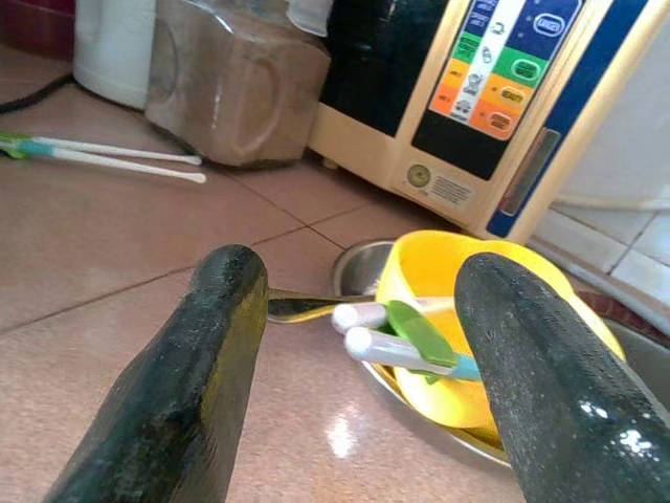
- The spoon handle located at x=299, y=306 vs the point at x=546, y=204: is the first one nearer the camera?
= Yep.
